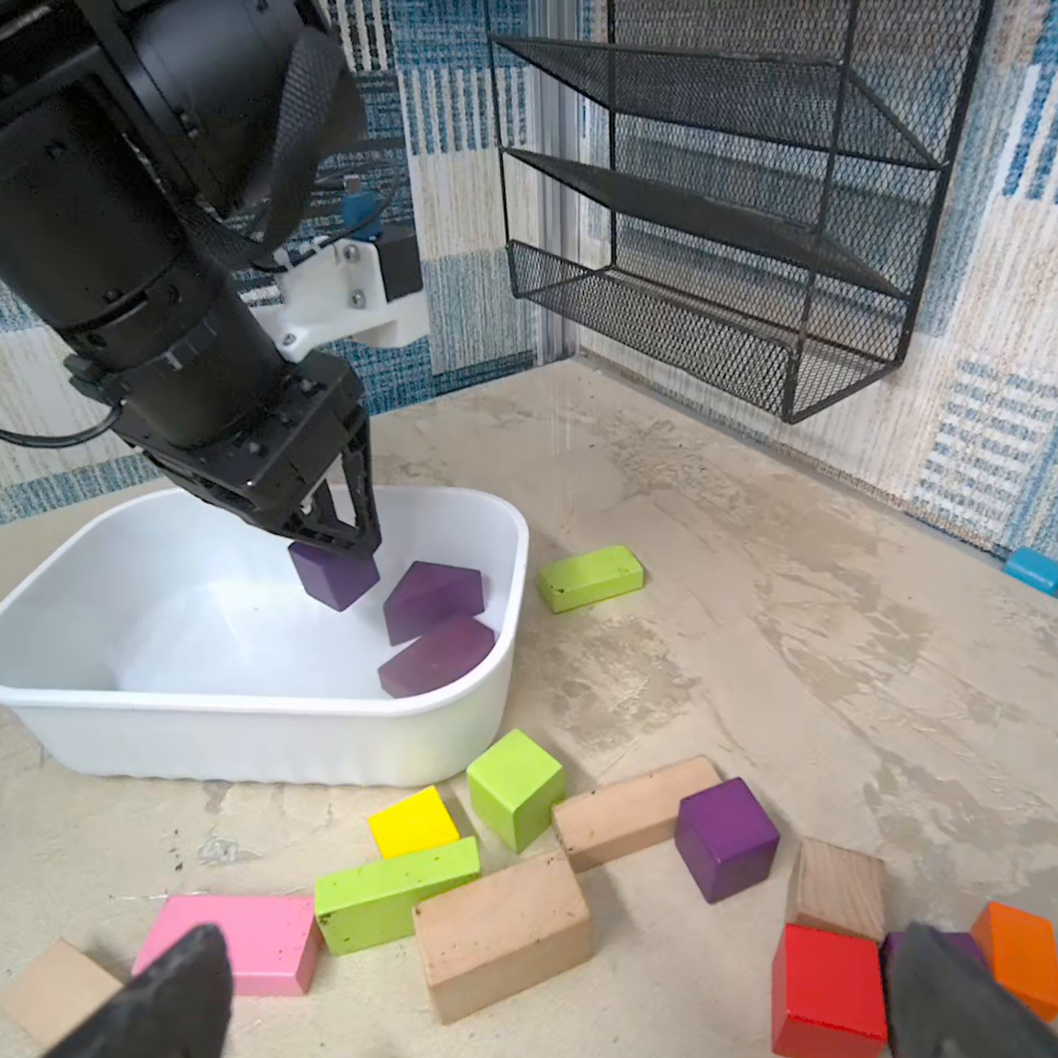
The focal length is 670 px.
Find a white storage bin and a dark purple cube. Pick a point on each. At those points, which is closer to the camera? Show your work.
White storage bin: at (238, 734), depth ≈ 28.6 cm
Dark purple cube: at (331, 573), depth ≈ 34.1 cm
Depths: 28.6 < 34.1
Closer to the camera: white storage bin
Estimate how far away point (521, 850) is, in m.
0.291
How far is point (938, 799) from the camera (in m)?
0.307
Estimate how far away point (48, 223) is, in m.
0.197
